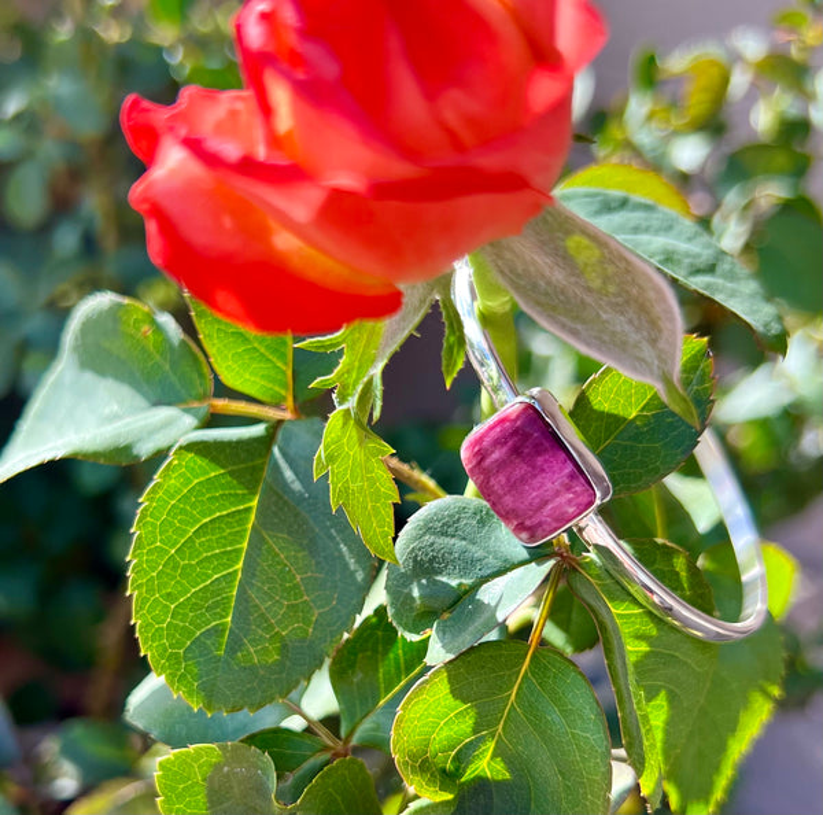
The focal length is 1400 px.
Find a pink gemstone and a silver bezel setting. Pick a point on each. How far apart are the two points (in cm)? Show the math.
Pink gemstone: at (527, 474), depth ≈ 20.8 cm
Silver bezel setting: at (571, 450), depth ≈ 20.9 cm
Offset across the image ≈ 0.8 cm
Depth offset = 20.9 − 20.8 = 0.1 cm
Total distance = √(offset across the image² + depth offset²) = √(0.8² + 0.1²) = 0.8 cm
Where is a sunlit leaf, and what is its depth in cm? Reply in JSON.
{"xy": [242, 567], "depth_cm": 21.8}
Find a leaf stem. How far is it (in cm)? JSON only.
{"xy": [244, 409], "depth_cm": 24.2}
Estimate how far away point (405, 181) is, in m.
0.158
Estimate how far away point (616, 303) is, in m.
0.179
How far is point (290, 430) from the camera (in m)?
0.231
